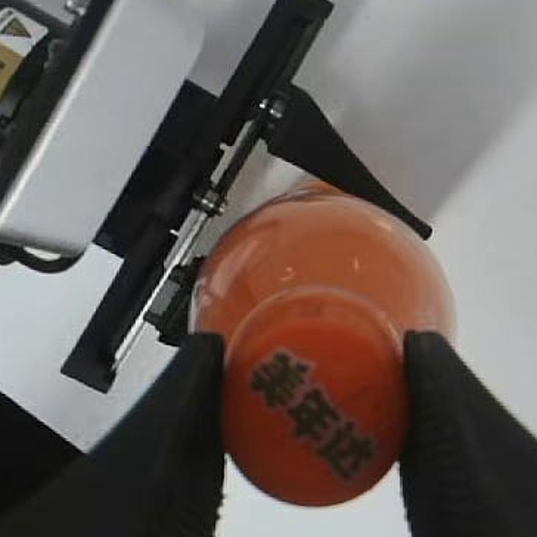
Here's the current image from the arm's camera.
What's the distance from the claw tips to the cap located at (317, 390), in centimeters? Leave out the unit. 1.6
